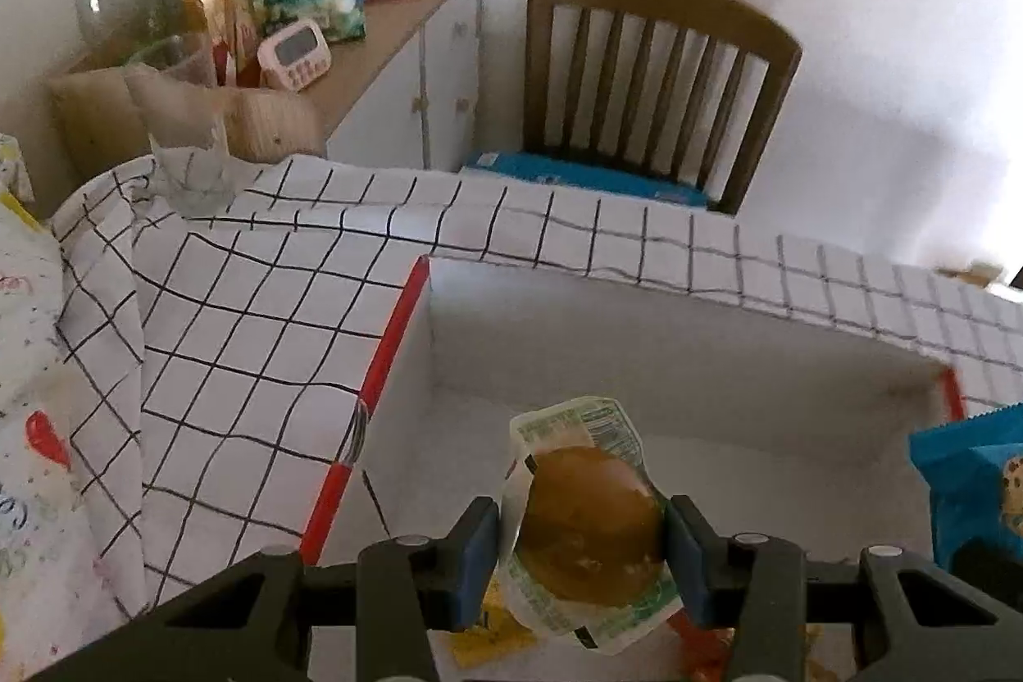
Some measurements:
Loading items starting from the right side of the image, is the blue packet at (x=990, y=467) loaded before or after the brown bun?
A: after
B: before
B
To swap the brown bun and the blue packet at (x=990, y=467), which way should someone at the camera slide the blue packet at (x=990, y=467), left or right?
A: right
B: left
B
